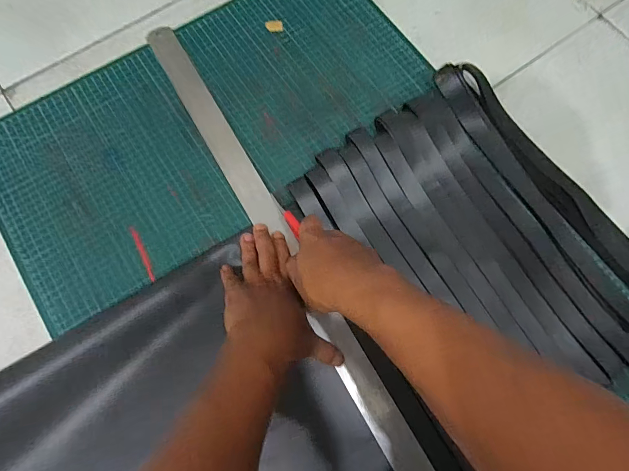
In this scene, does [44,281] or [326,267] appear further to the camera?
[44,281]

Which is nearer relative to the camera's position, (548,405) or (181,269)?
(548,405)

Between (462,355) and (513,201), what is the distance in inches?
12.39

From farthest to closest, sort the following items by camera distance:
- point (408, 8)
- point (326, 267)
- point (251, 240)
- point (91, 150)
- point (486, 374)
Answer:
point (408, 8), point (91, 150), point (251, 240), point (326, 267), point (486, 374)

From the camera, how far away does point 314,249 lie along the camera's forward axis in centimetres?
33.0

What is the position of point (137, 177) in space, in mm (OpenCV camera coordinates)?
(-234, -76, 470)

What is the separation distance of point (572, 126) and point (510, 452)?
0.49 m

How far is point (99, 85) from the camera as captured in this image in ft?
1.61

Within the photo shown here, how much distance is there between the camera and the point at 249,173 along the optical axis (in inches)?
18.10

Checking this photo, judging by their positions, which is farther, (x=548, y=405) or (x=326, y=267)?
(x=326, y=267)

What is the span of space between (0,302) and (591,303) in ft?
2.31

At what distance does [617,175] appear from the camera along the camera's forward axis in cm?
47.8

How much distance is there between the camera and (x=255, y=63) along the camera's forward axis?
1.677ft

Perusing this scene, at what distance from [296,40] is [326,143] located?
170 millimetres

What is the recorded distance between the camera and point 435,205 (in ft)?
1.49

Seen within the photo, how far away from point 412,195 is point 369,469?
1.038 feet

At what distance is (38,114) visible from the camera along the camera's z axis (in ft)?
1.59

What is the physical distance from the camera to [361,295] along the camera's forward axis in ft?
0.89

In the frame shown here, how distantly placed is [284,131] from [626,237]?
46.5cm

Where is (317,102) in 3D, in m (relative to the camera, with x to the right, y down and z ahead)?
(0.005, -0.186, 0.497)

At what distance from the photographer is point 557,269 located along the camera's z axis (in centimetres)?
43.9

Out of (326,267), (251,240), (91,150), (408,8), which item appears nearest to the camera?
(326,267)

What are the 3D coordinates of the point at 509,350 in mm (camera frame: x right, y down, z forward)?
(116, 69, 212)
